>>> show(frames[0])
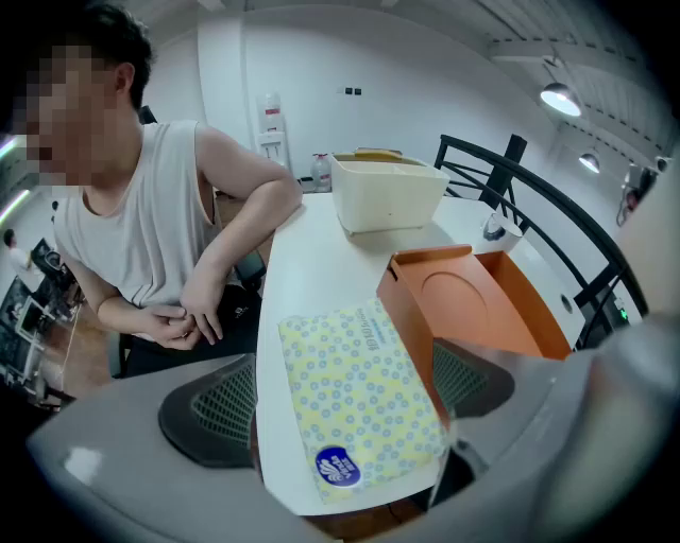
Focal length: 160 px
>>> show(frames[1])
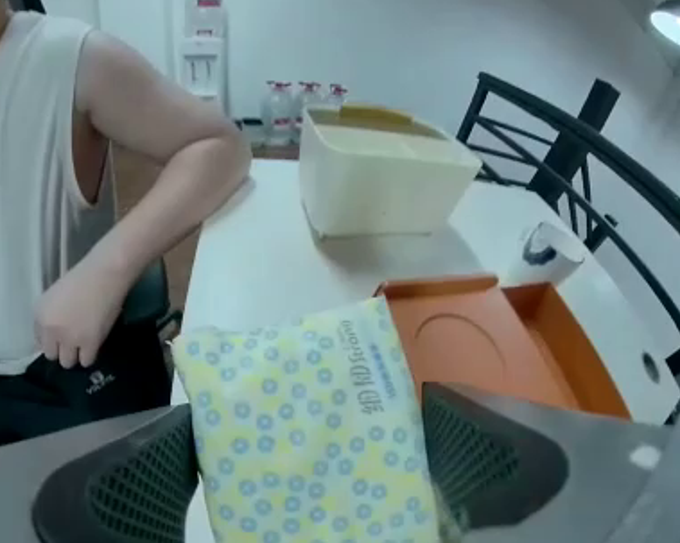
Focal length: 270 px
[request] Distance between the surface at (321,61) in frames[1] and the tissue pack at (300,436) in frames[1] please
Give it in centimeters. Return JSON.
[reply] {"answer_cm": 228.6}
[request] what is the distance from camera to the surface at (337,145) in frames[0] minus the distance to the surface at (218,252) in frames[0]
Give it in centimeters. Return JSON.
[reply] {"answer_cm": 145.4}
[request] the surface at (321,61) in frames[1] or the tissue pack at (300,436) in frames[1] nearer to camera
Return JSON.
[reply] {"answer": "tissue pack at (300,436) in frames[1]"}
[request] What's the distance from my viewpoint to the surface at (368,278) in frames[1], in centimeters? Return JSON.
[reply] {"answer_cm": 31.7}
